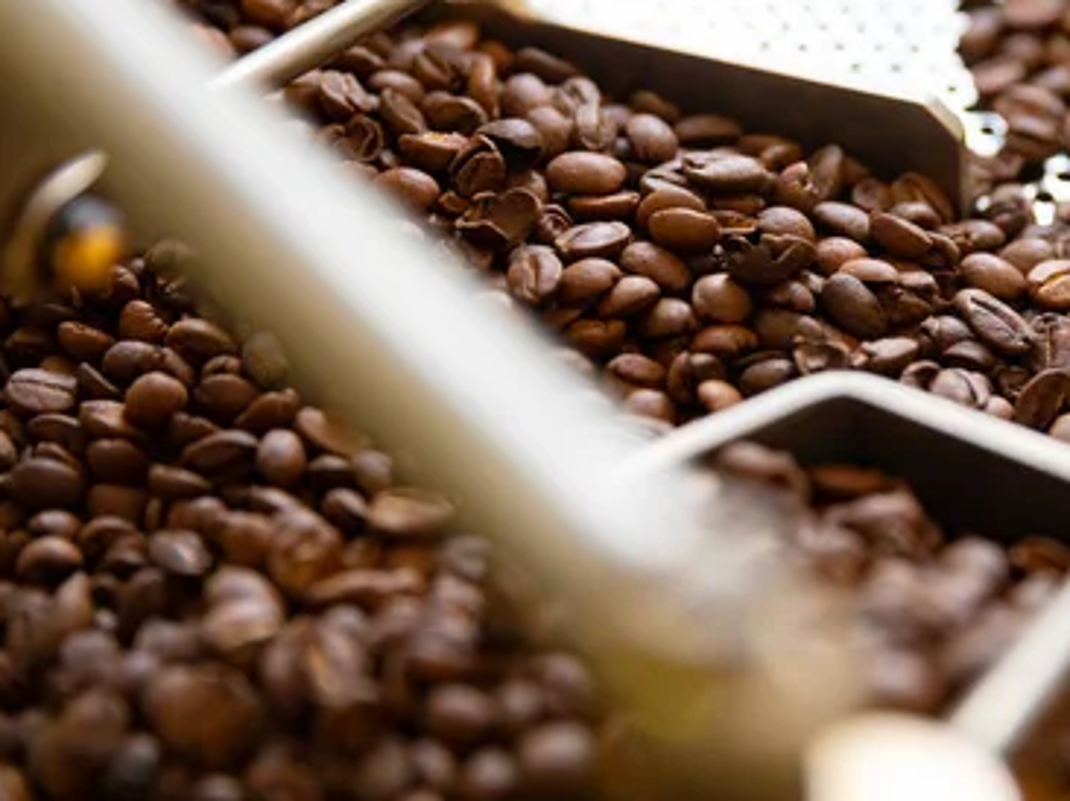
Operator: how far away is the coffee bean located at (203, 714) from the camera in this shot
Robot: 0.255 m.
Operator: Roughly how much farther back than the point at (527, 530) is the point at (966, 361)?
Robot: 0.092 m.
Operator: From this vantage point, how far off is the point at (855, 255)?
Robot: 0.327 m.
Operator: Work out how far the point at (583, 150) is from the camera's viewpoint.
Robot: 0.333 m.
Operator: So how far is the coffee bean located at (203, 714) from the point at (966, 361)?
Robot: 0.102 m.
